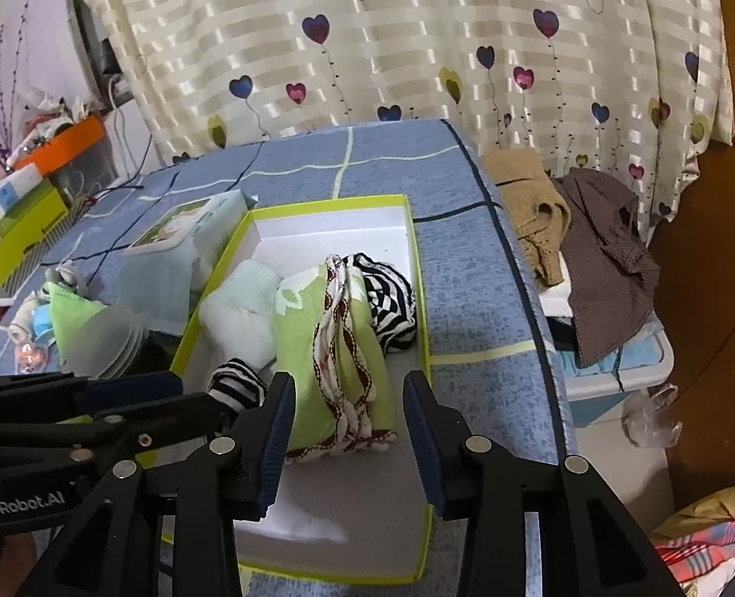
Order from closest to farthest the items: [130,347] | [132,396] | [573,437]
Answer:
1. [132,396]
2. [573,437]
3. [130,347]

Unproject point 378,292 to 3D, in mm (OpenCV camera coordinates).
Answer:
(7, -4, 202)

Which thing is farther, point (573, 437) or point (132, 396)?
point (573, 437)

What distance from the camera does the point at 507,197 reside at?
45.8 centimetres

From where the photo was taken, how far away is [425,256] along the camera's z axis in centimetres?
27.7

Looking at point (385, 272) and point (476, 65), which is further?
point (476, 65)

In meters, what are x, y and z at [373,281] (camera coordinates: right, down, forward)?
(0.004, -0.010, 0.204)

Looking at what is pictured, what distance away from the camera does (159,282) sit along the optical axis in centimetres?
21.4

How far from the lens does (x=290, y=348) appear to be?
17.8cm

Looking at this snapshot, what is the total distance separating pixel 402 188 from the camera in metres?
0.360

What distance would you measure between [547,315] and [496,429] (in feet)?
1.395

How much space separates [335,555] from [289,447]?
6.2 centimetres

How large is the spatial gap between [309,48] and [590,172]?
68.4cm

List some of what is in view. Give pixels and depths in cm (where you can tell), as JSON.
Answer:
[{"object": "orange box", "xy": [70, 141]}, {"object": "green towel roll", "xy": [331, 353], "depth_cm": 15.7}]

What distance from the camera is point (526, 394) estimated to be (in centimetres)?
17.3

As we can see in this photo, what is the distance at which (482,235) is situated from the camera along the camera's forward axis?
10.71 inches

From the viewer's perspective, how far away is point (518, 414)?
0.548ft

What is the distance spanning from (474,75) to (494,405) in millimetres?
583
